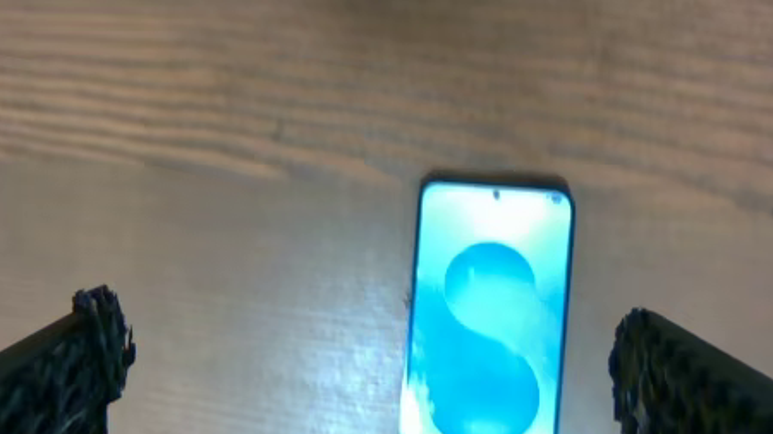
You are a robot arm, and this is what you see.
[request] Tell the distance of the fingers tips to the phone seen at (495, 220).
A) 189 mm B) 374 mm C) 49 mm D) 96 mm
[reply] A)
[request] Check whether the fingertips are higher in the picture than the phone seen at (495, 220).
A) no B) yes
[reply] A)
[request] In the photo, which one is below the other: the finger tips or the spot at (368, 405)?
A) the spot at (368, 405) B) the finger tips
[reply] A)
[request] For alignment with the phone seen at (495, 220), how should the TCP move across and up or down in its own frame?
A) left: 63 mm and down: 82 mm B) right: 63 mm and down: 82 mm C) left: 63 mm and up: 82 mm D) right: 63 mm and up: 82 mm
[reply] B)
